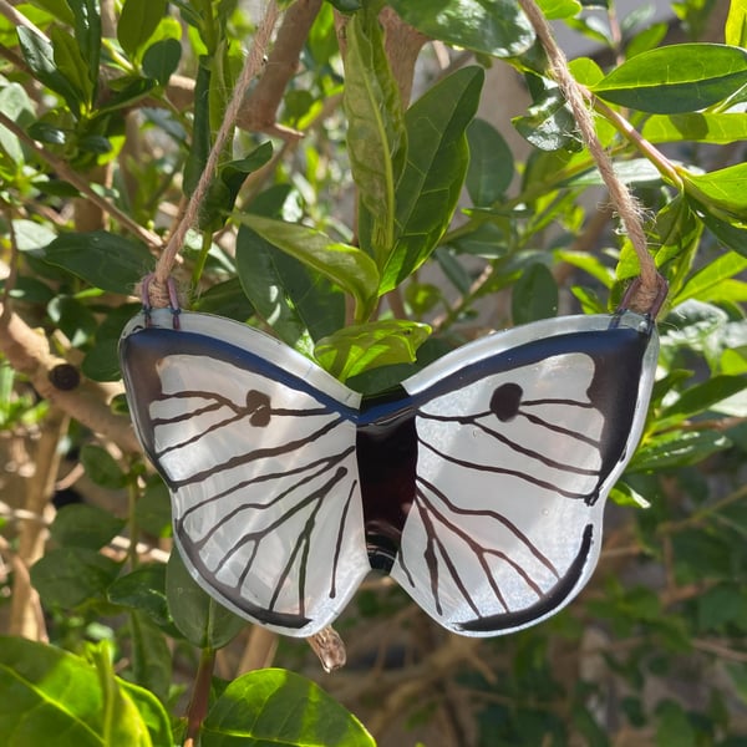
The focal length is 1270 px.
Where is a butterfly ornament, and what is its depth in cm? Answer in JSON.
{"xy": [392, 467], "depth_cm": 26.1}
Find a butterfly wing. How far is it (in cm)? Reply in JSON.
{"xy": [250, 466], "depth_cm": 25.9}
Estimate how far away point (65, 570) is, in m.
0.34
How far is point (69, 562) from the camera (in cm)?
33.7
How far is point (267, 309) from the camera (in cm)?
26.8
